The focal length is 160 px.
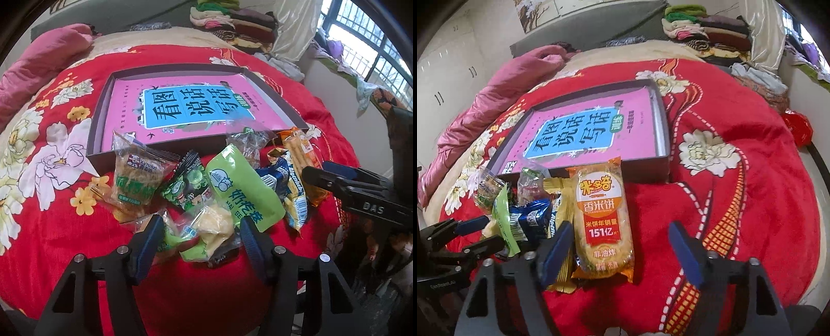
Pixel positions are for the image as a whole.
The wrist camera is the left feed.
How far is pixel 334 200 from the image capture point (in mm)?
178

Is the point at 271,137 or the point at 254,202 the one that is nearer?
the point at 254,202

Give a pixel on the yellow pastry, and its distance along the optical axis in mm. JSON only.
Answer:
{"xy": [214, 227], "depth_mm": 103}

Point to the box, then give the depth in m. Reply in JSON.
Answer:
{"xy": [100, 124], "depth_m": 0.170}

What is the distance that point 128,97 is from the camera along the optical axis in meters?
0.22

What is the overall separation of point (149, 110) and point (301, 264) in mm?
244

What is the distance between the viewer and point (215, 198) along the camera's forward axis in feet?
0.39

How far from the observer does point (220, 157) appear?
12.1cm

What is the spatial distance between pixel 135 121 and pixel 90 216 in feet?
0.45

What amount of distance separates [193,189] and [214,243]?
0.05 meters

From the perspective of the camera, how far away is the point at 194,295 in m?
0.11

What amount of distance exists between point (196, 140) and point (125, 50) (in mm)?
573

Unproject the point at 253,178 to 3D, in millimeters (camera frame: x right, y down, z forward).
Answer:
(38, 1, 118)

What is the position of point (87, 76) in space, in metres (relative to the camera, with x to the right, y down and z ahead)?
(-0.288, -0.249, 0.258)

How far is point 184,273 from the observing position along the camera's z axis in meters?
0.12

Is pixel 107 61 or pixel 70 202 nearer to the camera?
pixel 70 202

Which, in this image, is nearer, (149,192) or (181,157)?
(149,192)

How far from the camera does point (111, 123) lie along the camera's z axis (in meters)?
0.19

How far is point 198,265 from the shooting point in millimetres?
125
